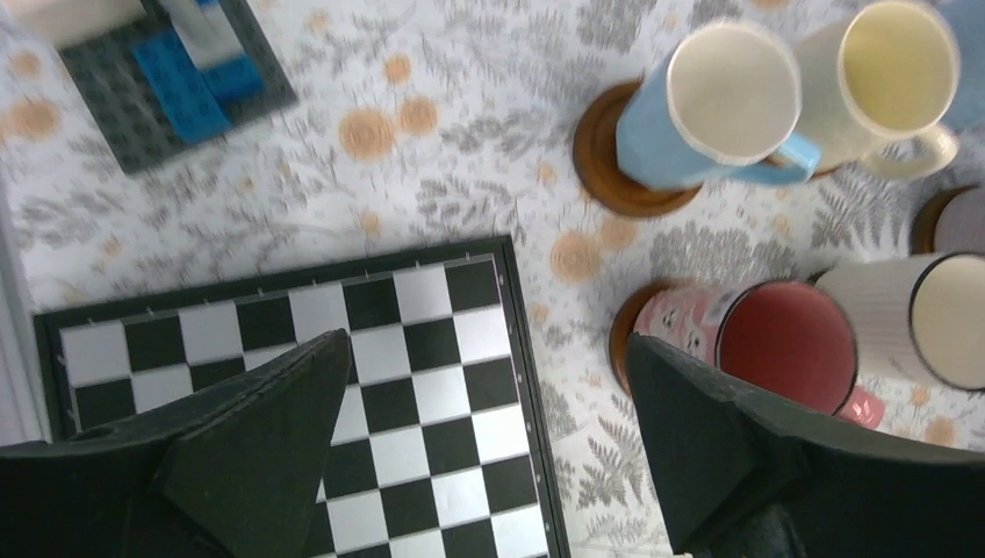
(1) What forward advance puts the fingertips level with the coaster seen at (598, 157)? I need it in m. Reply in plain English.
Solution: Along the tool axis, the coaster seen at (598, 157) sits beyond the tool tip by 0.237m.
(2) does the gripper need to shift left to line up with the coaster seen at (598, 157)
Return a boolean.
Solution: False
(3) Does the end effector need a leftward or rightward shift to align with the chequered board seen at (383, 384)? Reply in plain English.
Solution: In this image, the chequered board seen at (383, 384) sits on the gripper's left.
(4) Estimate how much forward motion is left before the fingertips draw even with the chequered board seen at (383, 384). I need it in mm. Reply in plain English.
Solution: The chequered board seen at (383, 384) lies ahead of the gripper tips, along the gripper axis, by 86mm.
